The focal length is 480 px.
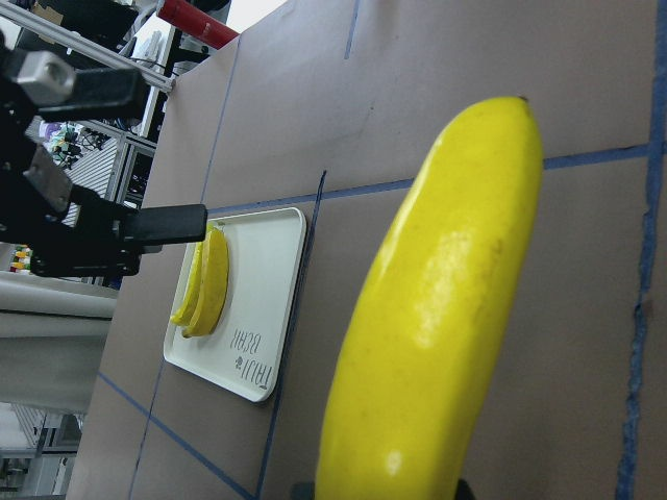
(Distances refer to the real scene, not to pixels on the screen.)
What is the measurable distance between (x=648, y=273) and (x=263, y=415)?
1.555 ft

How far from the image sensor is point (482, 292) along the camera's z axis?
126mm

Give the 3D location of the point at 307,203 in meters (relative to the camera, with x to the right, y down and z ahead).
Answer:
(-0.037, -0.062, 0.672)

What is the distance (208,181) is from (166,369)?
37.2 centimetres

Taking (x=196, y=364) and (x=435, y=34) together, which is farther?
(x=196, y=364)

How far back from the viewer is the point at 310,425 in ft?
1.814

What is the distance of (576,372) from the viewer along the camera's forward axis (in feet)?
1.139

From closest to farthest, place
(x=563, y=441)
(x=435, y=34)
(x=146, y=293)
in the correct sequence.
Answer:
1. (x=563, y=441)
2. (x=435, y=34)
3. (x=146, y=293)

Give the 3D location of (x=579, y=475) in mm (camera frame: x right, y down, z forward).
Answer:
(168, 156, 329)

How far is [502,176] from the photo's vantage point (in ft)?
0.454

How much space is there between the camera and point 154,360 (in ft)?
3.119

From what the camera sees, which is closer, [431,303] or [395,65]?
[431,303]

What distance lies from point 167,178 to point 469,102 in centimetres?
87.6

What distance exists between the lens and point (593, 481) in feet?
1.057

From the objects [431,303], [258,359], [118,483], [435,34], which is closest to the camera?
[431,303]

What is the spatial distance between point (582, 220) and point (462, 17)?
28.4cm

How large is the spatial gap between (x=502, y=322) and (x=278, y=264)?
0.571 meters

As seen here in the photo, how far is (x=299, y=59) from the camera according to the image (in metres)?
0.796

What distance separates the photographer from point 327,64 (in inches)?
28.40

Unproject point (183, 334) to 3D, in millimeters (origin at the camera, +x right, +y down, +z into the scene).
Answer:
(-255, 146, 813)

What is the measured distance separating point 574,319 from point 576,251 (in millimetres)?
52

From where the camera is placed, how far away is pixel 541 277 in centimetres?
38.5

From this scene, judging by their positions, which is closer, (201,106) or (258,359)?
(258,359)
